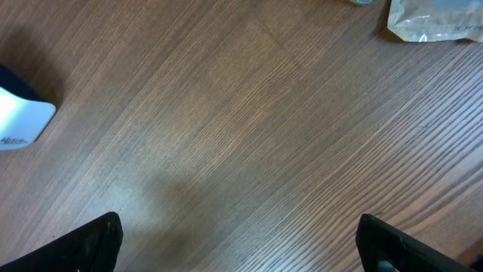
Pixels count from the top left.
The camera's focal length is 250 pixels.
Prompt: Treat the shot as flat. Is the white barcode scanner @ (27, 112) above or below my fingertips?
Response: In the shot, the white barcode scanner @ (27, 112) is above the fingertips.

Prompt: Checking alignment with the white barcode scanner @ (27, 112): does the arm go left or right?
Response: Easy: left.

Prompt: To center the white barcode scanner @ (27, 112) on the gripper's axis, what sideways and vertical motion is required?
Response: The gripper should go 276 mm to the left and 33 mm down.

